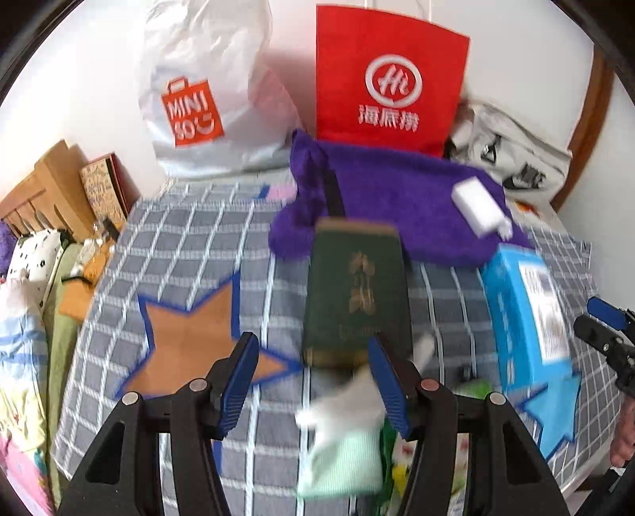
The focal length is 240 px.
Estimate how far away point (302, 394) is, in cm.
19.0
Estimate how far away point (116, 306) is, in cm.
21.7
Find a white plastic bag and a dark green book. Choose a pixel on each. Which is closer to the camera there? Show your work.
White plastic bag: at (203, 91), depth: about 20.9 cm
Dark green book: at (357, 294), depth: about 17.4 cm
Compare the depths: 17.4 < 20.9
Closer to the camera: dark green book
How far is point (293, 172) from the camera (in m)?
0.297
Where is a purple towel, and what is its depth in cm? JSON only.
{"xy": [397, 199], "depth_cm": 32.4}
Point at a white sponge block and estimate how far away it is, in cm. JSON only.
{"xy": [474, 206], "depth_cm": 28.1}
